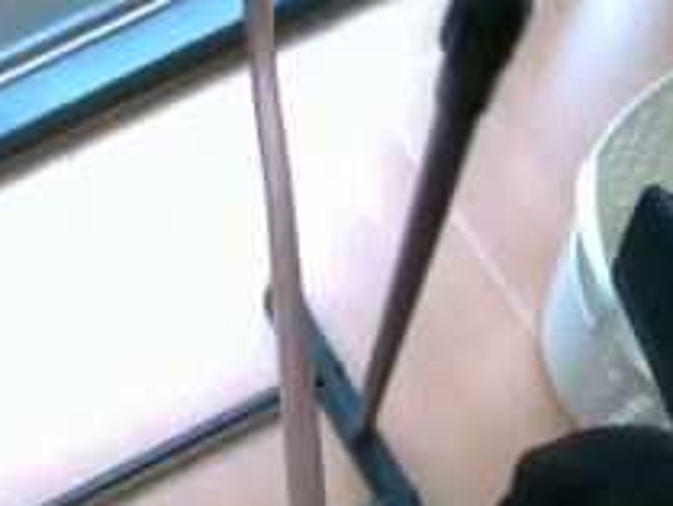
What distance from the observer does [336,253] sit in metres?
1.239

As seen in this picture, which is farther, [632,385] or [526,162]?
[526,162]

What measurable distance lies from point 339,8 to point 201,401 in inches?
21.79

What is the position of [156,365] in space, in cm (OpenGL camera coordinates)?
(-20.8, -12.8, -117.7)

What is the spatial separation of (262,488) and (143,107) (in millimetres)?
506

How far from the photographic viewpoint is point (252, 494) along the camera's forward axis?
112.2 cm

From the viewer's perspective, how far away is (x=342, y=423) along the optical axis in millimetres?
1142

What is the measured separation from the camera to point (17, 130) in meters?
1.254

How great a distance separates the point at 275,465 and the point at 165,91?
1.634 feet

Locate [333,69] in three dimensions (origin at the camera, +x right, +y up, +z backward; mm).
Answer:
(-10, 232, -1343)

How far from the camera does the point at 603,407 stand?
3.418 ft

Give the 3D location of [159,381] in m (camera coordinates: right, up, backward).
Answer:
(-0.203, -0.145, -1.168)

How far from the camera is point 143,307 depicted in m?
1.204

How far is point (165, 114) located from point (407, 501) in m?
0.558

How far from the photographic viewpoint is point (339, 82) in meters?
1.337

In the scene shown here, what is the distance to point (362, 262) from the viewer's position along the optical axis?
1.235 m

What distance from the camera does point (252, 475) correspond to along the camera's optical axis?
1.130m

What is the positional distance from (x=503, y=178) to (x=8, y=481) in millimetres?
672

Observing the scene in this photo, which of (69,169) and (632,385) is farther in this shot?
(69,169)

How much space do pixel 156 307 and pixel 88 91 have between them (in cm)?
29.0
